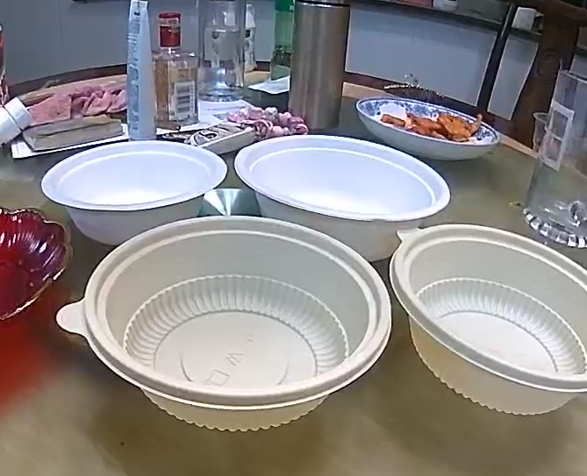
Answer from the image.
Report the depth value at the spot at (x=103, y=34).
Options: 1681mm | 879mm
Answer: 1681mm
Report the depth value at the spot at (x=461, y=327).
Options: 158mm | 329mm | 228mm
Answer: 329mm
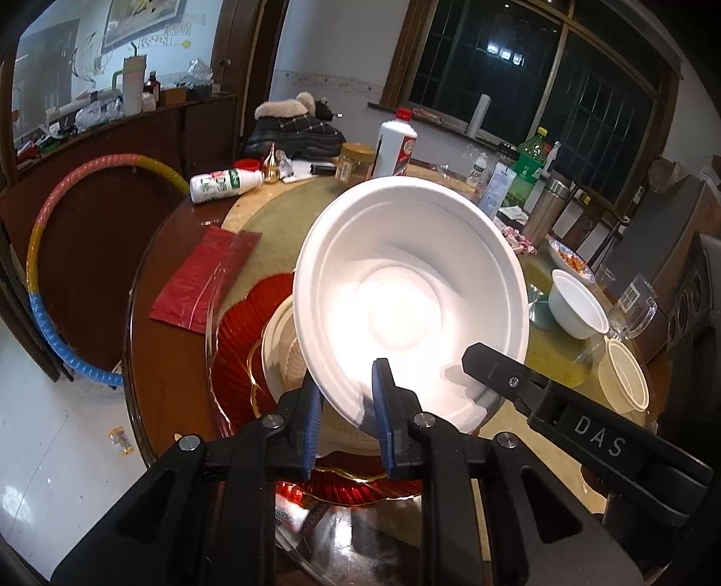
Report the depth value at the spot at (x=564, y=436).
Options: 30mm | 7mm | 15mm | 63mm
Answer: 63mm
Report the depth value at the red scalloped plate seen at (x=244, y=325).
Options: 94mm | 830mm | 195mm | 402mm
Answer: 195mm
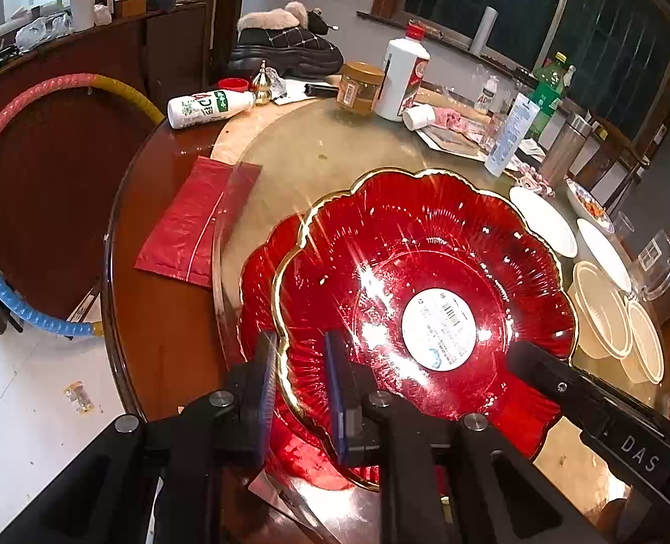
Report the depth value at the ribbed red plate seen at (x=417, y=280).
Options: 557mm | 302mm | 163mm | 1029mm
Answer: 163mm
Report the depth value at the spot at (x=435, y=301).
Options: 113mm | 160mm
Answer: 160mm
